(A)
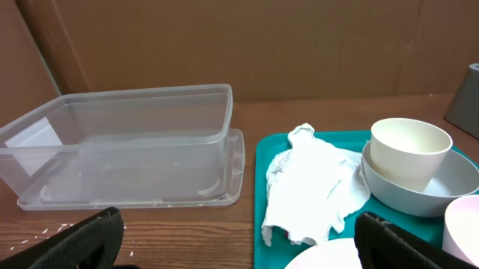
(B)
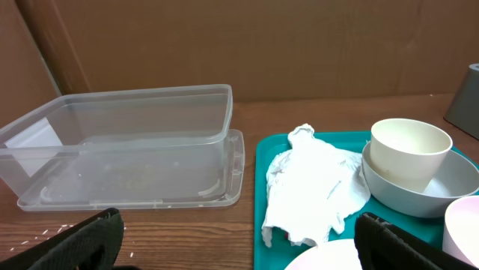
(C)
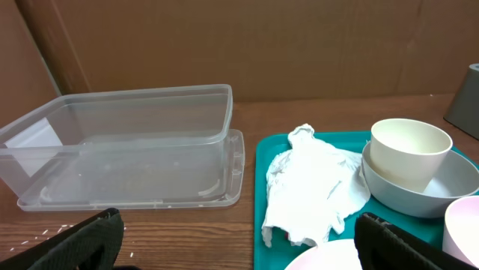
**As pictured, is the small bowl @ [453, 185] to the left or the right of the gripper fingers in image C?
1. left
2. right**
2

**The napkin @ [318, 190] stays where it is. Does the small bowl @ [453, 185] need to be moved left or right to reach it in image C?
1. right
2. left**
2

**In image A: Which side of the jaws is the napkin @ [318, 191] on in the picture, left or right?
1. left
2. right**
2

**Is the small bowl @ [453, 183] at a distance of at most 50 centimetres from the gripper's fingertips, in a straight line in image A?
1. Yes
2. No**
1

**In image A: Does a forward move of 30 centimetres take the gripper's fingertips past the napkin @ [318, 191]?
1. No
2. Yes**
2

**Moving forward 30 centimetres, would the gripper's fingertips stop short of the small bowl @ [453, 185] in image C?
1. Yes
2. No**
2

